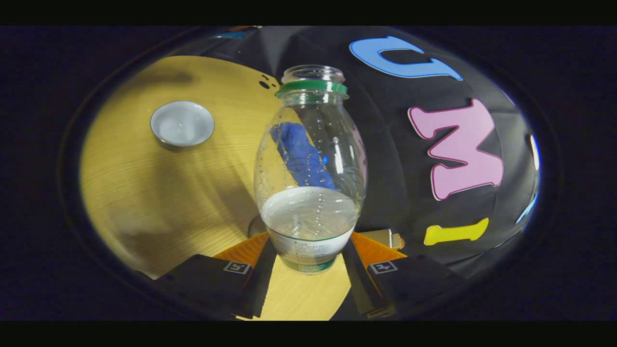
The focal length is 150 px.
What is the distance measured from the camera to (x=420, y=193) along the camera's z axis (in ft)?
1.247

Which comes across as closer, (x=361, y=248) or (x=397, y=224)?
(x=361, y=248)

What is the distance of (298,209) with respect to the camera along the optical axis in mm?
78

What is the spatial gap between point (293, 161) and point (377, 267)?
0.286 feet

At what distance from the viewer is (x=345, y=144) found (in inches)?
2.79

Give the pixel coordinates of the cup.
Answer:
[182, 124]

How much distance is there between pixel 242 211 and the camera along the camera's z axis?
7.87 inches

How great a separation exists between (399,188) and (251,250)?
19.09 inches

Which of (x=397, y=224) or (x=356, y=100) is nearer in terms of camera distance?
(x=356, y=100)

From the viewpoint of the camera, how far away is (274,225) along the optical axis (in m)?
0.087

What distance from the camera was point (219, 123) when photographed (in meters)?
0.190

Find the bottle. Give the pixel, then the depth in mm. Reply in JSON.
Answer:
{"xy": [311, 168], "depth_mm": 70}

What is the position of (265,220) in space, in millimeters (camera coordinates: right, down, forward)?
(-29, 27, 93)

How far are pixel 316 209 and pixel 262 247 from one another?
67 mm

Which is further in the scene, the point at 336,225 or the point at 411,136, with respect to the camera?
the point at 411,136

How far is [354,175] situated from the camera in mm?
77

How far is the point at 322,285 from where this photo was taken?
0.926ft

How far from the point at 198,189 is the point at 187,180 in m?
0.021

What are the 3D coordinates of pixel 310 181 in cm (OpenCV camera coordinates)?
(0.1, -0.2, 7.2)
